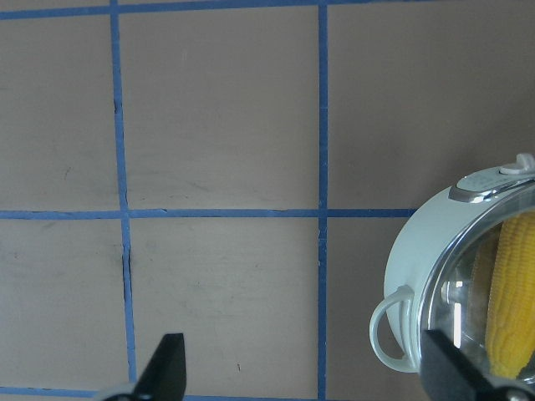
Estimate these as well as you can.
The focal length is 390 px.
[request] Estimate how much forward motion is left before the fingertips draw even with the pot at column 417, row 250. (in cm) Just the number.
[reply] 19
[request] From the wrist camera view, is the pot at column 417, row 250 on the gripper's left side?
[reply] No.
